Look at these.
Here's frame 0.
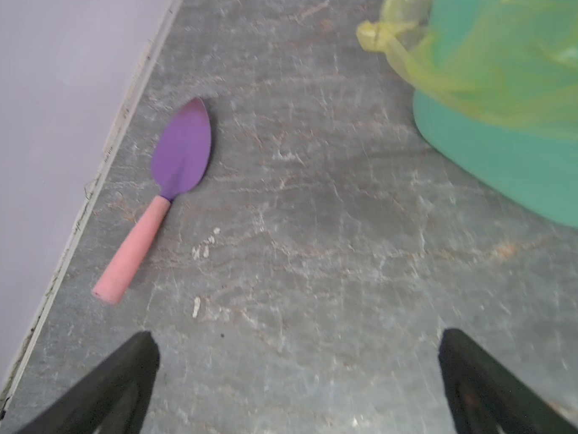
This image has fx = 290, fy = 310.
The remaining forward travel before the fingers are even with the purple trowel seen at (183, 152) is 24.1 centimeters.
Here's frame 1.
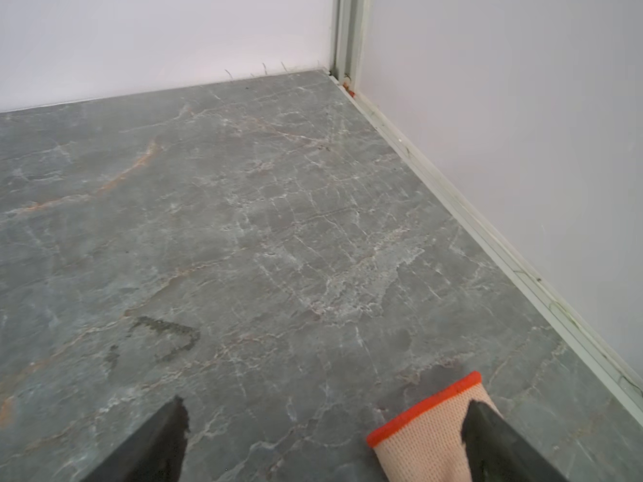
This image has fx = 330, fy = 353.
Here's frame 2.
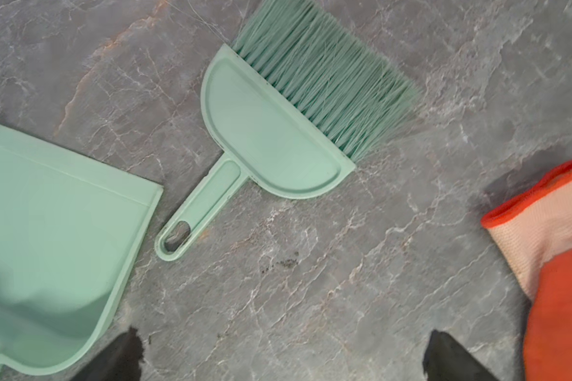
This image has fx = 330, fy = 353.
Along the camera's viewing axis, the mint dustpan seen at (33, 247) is 24.0 centimeters out.
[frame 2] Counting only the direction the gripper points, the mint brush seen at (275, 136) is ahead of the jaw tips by 14.8 centimeters.
